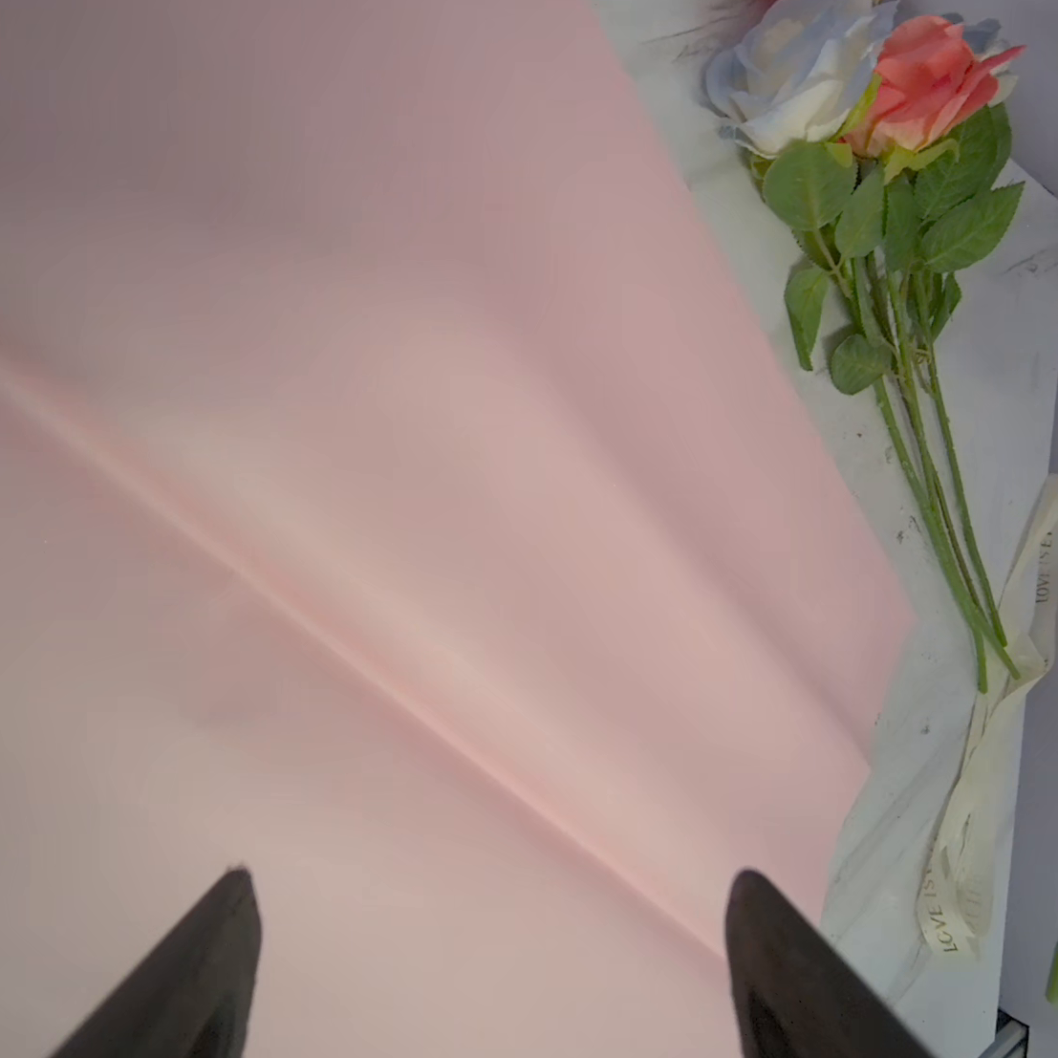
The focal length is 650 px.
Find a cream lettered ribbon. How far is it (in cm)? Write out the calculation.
Pixel: (958, 875)
Opposite edges: (943, 954), (1057, 475)
Apparent size = √((1057 - 943)² + (954 - 475)²) = 492 px
Actual size ≈ 38.7 cm
Distance from the camera = focal length · actual size / apparent size = 650 · 38.7 / 492 = 51.1 cm
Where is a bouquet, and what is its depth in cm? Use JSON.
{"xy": [855, 99], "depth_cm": 28.0}
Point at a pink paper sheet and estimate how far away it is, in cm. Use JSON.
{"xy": [301, 247], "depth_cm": 21.0}
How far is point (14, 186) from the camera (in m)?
0.17
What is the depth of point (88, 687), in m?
0.19
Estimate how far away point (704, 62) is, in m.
0.31
